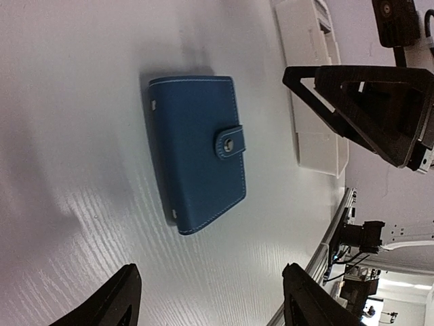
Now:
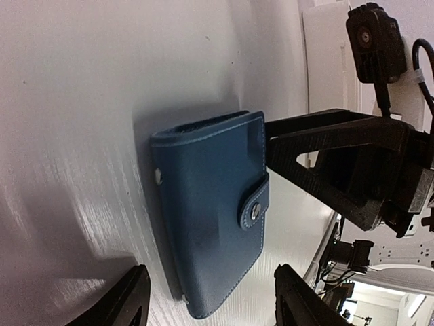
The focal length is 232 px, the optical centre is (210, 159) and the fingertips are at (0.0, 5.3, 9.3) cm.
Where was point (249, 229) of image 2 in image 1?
[225, 160]
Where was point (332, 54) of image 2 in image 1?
[303, 37]
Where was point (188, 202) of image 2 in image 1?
[173, 122]
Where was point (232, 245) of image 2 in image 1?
[212, 170]
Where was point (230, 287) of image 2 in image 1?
[215, 213]
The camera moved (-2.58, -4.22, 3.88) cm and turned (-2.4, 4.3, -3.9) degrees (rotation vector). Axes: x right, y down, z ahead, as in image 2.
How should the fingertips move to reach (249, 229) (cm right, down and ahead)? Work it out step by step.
Match in image 1: (225, 160)
Lens distortion: small
With the camera's turn undone = (225, 160) rotated by (2.4, -4.3, 3.9) degrees = (208, 151)
Parallax in y = 151 - 229 = -78 px
Pixels from centre = 151 - 159 = -8 px
Depth = (focal length · move down - pixels from centre · move ahead) / parallax = (232 · (-4.22) - (-8) · 3.88) / (-78) = (-979.04 - (-31.04)) / (-78) = -948 / (-78) = 12.2 cm
Right of the camera ≈ 2.1 cm
Down from the camera ≈ 3.9 cm
From the fingertips = (right, down, depth) - fingertips = (2.1, 3.9, 12.2) - (0.0, 5.3, 9.3) = (2.1, -1.4, 2.9) cm
Is that point where the fingertips would close? no
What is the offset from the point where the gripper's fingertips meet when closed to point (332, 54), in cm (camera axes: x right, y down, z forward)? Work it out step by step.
Match in image 1: (303, 37)
Lens distortion: too large to triangulate
Depth ≈ 22.1 cm
Right of the camera ≈ 13.9 cm
Down from the camera ≈ -11.9 cm
From the fingertips = (right, down, depth) - fingertips = (13.9, -11.9, 22.1) - (0.0, 5.3, 9.3) = (13.9, -17.2, 12.8) cm
Is that point where the fingertips would close? no
